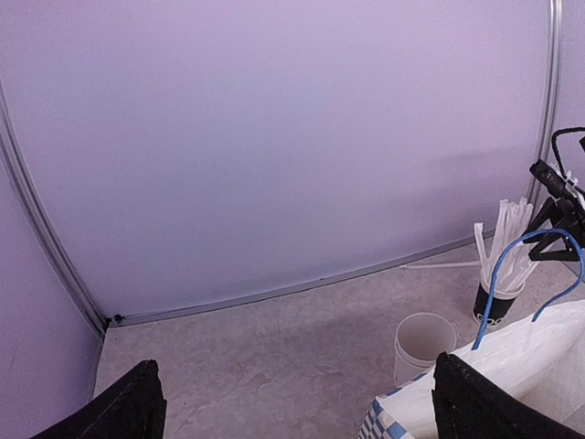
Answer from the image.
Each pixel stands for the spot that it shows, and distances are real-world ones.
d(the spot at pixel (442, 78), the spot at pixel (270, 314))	58.9 centimeters
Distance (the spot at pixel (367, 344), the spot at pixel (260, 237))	29.4 centimeters
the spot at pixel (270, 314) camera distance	63.6 centimeters
